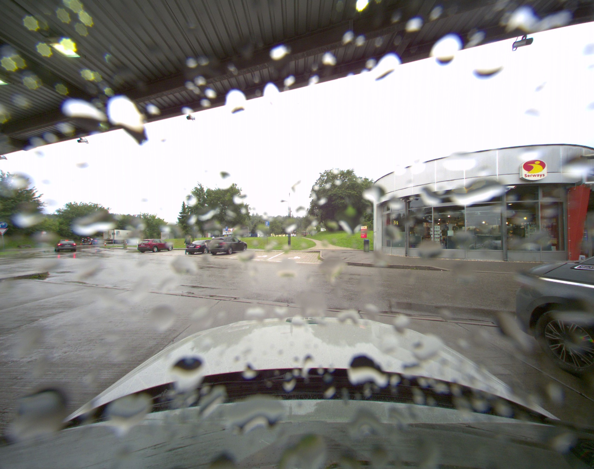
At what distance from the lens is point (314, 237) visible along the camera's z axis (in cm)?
4075

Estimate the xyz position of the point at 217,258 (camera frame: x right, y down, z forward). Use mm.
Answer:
(-6212, 1879, 16573)

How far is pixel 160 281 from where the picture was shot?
7.82 meters

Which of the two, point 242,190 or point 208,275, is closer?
point 208,275

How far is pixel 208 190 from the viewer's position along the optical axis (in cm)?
4858

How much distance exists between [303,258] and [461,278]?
919cm

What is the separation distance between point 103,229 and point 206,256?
6310cm

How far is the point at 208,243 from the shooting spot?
74.8 ft

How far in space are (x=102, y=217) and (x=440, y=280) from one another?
8028 cm

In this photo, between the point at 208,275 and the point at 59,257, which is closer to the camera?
the point at 208,275

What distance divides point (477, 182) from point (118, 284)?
15.8 metres

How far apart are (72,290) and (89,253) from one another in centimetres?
6219

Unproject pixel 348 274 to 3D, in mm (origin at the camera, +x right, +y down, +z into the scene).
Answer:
(1776, 1560, 8391)

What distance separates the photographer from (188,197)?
2152 inches

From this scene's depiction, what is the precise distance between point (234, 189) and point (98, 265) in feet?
132

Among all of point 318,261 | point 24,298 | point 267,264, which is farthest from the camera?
point 318,261

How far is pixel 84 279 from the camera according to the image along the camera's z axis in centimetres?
830

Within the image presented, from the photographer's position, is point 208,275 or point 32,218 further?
point 32,218

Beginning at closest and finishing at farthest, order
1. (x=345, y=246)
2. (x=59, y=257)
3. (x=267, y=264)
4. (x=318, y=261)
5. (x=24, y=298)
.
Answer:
1. (x=24, y=298)
2. (x=267, y=264)
3. (x=318, y=261)
4. (x=345, y=246)
5. (x=59, y=257)

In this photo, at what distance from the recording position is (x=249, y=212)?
181 feet

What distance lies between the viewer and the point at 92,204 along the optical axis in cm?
5932

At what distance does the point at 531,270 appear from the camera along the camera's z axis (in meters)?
2.82

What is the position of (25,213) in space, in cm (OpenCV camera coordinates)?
(-4742, -338, 3819)
